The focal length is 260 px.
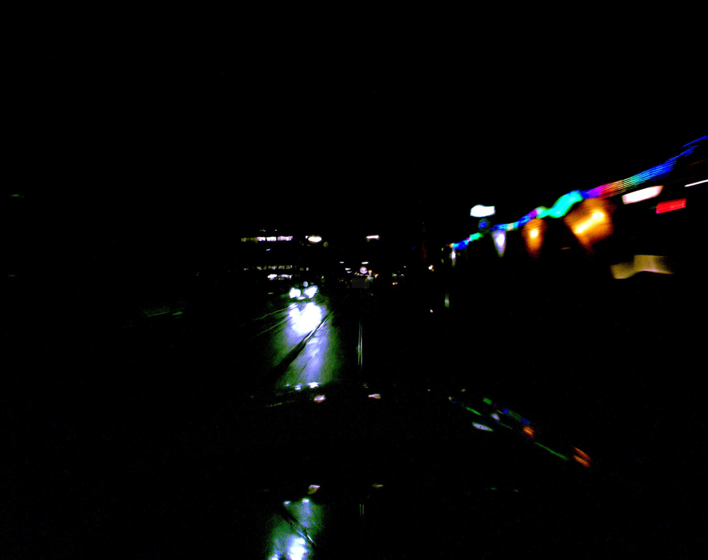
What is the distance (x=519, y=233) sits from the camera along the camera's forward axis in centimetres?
1772

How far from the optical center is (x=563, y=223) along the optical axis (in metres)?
14.1

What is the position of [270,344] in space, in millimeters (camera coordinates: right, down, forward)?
(-2134, 1590, 6423)

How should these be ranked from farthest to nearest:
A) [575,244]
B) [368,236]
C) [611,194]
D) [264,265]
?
[264,265] → [368,236] → [575,244] → [611,194]

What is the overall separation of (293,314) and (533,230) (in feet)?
48.6

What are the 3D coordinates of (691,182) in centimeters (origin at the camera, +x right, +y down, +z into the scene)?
(821, -233, 654)

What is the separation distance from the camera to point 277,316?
11.9 meters

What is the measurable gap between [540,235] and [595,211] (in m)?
3.64

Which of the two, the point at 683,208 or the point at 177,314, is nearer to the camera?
the point at 683,208

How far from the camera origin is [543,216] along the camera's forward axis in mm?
15196

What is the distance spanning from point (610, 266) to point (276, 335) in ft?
45.0

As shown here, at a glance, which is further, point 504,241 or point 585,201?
point 504,241

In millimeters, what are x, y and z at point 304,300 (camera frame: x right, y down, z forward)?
(-4341, 1727, 21257)

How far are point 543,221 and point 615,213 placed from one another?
13.9 feet

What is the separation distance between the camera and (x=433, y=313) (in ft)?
39.6

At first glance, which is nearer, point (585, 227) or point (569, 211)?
point (585, 227)

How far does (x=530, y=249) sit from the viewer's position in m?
16.4

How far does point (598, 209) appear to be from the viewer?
459 inches

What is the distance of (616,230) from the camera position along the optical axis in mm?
11031

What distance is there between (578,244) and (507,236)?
19.3 ft

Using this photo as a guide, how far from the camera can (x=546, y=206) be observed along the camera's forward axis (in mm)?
14761

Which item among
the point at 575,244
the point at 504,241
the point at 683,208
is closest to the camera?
the point at 683,208

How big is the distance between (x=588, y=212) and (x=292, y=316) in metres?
14.2
